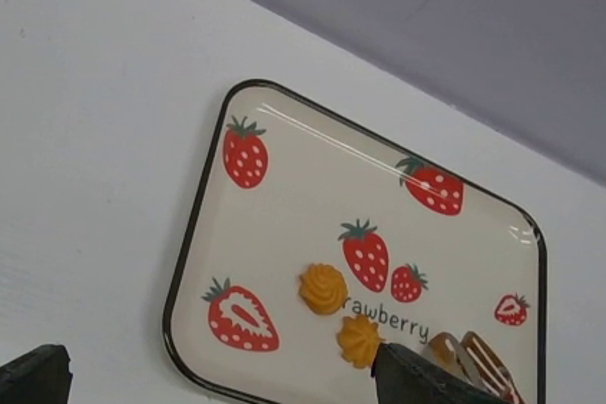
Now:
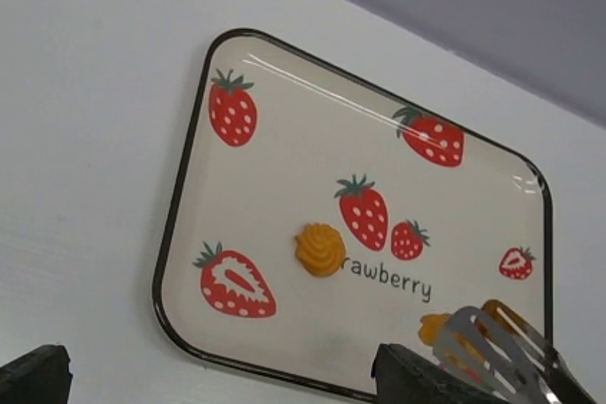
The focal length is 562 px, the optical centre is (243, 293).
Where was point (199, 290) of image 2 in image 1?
[207, 322]
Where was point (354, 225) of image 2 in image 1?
[356, 267]
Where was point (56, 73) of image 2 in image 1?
[82, 114]
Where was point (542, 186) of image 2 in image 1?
[537, 237]
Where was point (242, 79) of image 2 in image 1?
[255, 126]
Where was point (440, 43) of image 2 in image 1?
[442, 99]
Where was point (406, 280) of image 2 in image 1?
[404, 321]
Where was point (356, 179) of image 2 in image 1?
[359, 224]
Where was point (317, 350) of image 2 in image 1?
[317, 385]
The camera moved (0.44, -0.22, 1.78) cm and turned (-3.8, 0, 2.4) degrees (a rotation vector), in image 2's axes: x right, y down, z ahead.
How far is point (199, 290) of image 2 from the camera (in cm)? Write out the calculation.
Same point in image 1: (207, 322)
Lens distortion: small
Corrected for the turn = (207, 322) rotated by (3.8, 0, -2.4) degrees = (208, 286)
Shift in x = 208 - 199 = 9 px, too small to triangulate
Estimated depth ≈ 38.2 cm
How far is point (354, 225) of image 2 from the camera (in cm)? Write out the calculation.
Same point in image 1: (356, 267)
Lens distortion: small
Corrected for the turn = (356, 267) rotated by (3.8, 0, -2.4) degrees = (355, 225)
Shift in x = 355 - 354 = 1 px, too small to triangulate
Estimated depth ≈ 44.6 cm
